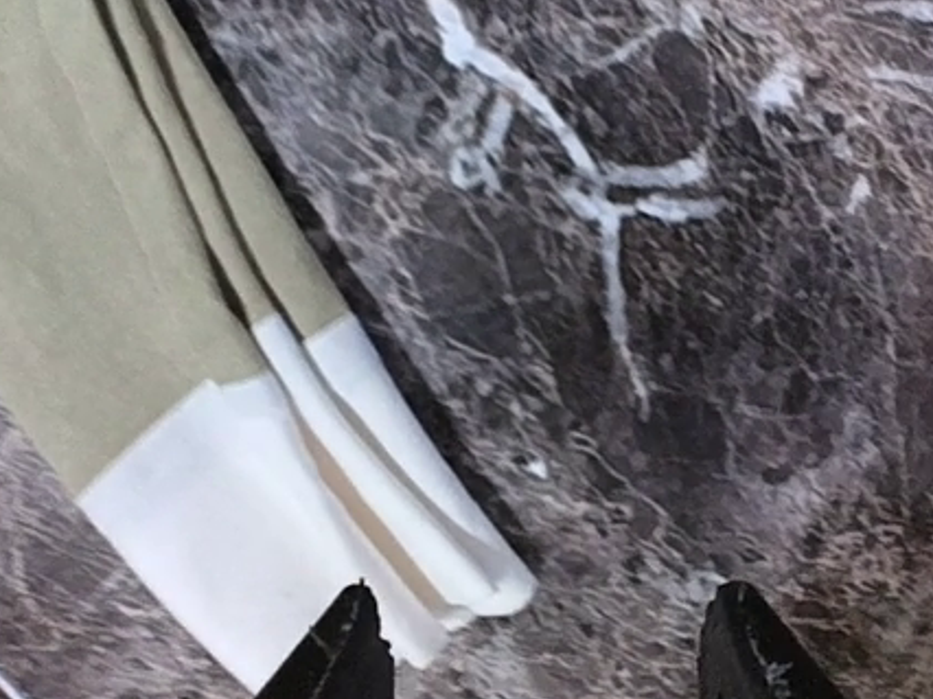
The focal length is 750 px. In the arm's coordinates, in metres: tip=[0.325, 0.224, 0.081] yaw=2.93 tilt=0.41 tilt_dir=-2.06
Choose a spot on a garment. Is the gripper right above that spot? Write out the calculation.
Garment: pixel (88, 215)
Going straight down, the gripper lands at: (508, 493)
Gap right in the picture: about -0.089 m
Gap up in the picture: about 0.063 m
Picture right, in the arm's axes = (cos(yaw), sin(yaw)) = (cos(2.93), sin(2.93)) = (-0.978, 0.210)
Picture up, in the arm's axes = (-sin(yaw), cos(yaw)) = (-0.210, -0.978)
Move = gap right * picture right + gap up * picture up = -0.089 * (-0.978, 0.210) + 0.063 * (-0.210, -0.978) = (0.074, -0.080) m
Goal = tip + move = (0.325, 0.224) + (0.074, -0.080) = (0.399, 0.144) m
Length of the move = sqrt(0.074^2 + (-0.080)^2) = 0.109 m
Lined up (within 0.02 m)? 0.109 >= 0.02, so no
